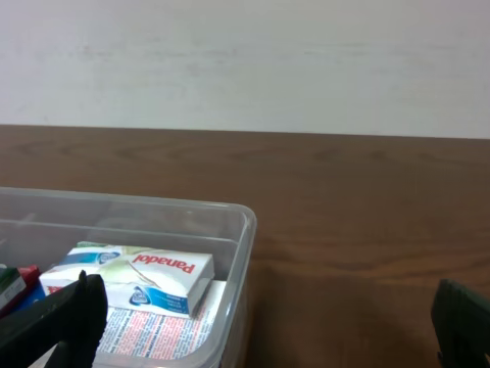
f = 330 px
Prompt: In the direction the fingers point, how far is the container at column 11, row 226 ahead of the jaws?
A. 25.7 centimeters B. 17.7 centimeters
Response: B

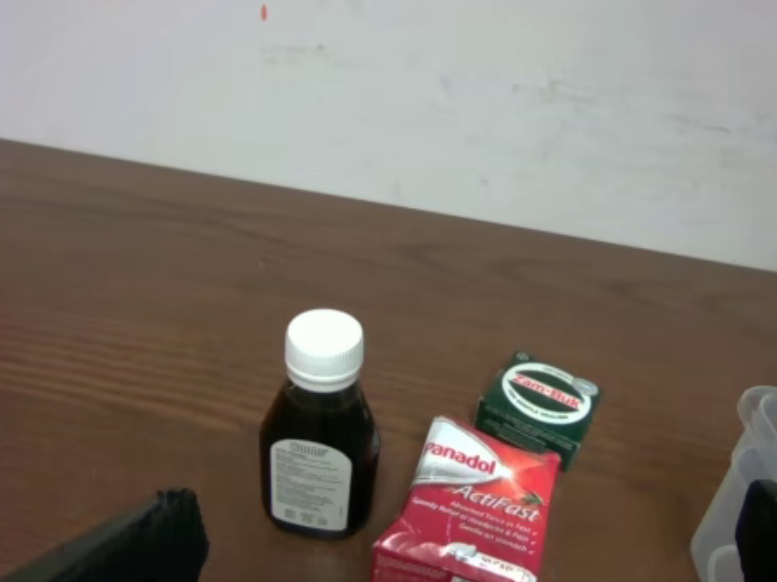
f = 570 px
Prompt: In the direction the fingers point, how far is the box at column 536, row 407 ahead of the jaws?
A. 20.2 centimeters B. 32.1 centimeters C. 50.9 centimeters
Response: A

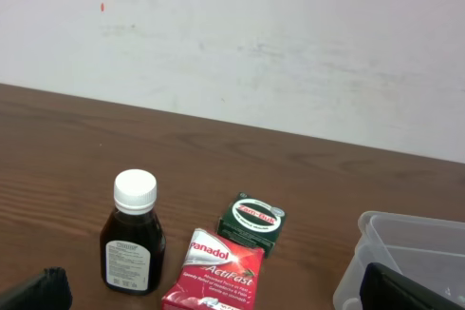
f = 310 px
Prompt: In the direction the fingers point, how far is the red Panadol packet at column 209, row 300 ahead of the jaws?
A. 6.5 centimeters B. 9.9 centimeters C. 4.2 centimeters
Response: B

